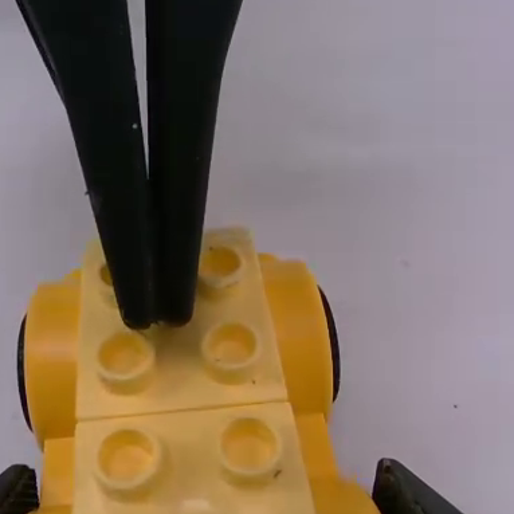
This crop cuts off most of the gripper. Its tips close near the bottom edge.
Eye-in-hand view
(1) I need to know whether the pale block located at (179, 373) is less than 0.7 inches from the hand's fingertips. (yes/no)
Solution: No
